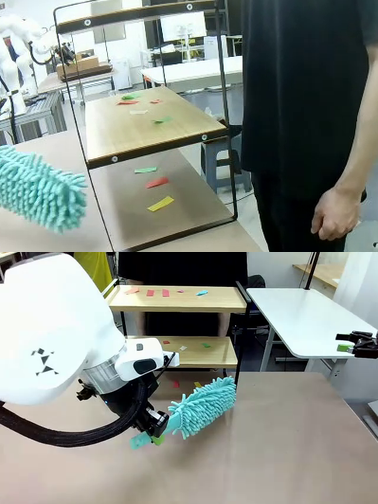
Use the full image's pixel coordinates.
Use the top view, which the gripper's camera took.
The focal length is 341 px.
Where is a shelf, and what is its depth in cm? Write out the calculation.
Position in the image: (148, 124)
Opposite edges: (86, 136), (198, 108)
Apparent span = √((198 - 86)² + (136 - 108)²) = 115 px
Actual span ≈ 20.2 cm
Depth = focal length × actual span / apparent span = 341 × 20.2 / 115 = 59.9 cm
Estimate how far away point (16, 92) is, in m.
2.088
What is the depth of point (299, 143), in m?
0.591
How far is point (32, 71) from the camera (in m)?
2.743
